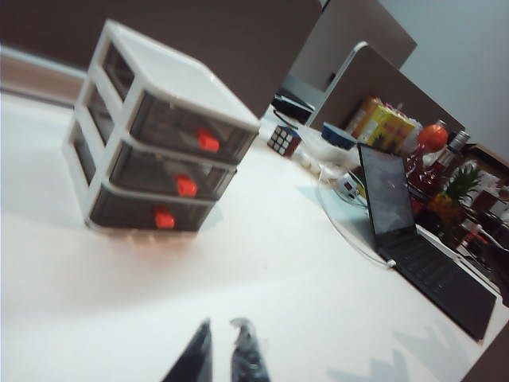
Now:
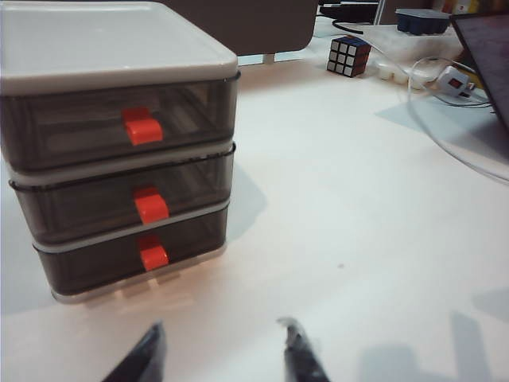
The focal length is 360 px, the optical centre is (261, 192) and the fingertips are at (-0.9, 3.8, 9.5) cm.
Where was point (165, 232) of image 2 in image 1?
[172, 208]
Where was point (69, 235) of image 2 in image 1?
[130, 185]
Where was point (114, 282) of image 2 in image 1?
[131, 229]
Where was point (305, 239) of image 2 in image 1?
[245, 246]
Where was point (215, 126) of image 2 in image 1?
[230, 154]
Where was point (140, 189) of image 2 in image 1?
[180, 174]
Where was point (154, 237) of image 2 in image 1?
[166, 208]
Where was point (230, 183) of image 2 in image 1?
[222, 191]
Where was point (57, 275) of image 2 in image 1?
[99, 210]
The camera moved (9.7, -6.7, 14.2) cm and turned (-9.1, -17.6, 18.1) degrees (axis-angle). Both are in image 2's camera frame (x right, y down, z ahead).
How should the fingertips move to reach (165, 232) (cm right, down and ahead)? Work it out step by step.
Same point in image 1: (172, 208)
Lens distortion: small
With the camera's turn undone = (172, 208) rotated by (9.1, 17.6, -18.1) degrees = (283, 161)
Parallax in x = 283 − 165 = 118 px
Pixels from centre = 283 − 261 = 22 px
Depth = (focal length × move right − pixels from centre × move ahead) / parallax = (360 × 9.7 − 22 × 14.2) / 118 = (3492 − 312.4) / 118 = 3179.6 / 118 = 26.9 cm
Right of the camera = (x − centre x) × depth / focal length = (165 − 261) × 26.9 / 360 = -7.2 cm
Down from the camera = (y − centre y) × depth / focal length = (232 − 192) × 26.9 / 360 = 3.0 cm
From the fingertips = (right, down, depth) − fingertips = (-7.2, 3.0, 26.9) − (-0.9, 3.8, 9.5) = (-6.3, -0.8, 17.4) cm
Would the fingertips close on that exact spot? no
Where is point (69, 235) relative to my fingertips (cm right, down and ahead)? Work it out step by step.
Same point in image 1: (130, 185)
Lens distortion: small
With the camera's turn undone = (130, 185) rotated by (9.1, 17.6, -18.1) degrees = (239, 152)
Parallax in x = 239 − 69 = 170 px
Pixels from centre = 239 − 261 = -22 px
Depth = (focal length × move right − pixels from centre × move ahead) / parallax = (360 × 9.7 − (-22) × 14.2) / 170 = (3492 − (-312.4)) / 170 = 3804.4 / 170 = 22.4 cm
Right of the camera = (x − centre x) × depth / focal length = (69 − 261) × 22.4 / 360 = -11.9 cm
Down from the camera = (y − centre y) × depth / focal length = (235 − 192) × 22.4 / 360 = 2.7 cm
From the fingertips = (right, down, depth) − fingertips = (-11.9, 2.7, 22.4) − (-0.9, 3.8, 9.5) = (-11.0, -1.1, 12.9) cm
Would the fingertips close on that exact spot? no
